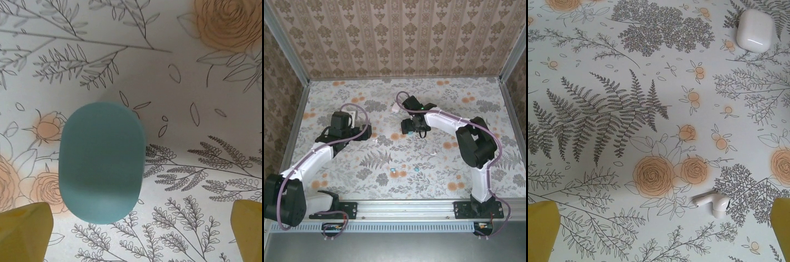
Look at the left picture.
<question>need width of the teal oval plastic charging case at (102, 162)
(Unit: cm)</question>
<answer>roughly 3.8 cm</answer>
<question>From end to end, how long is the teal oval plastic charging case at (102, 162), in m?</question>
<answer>roughly 0.057 m</answer>
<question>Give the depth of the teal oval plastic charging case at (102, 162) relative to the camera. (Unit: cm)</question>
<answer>roughly 9.4 cm</answer>
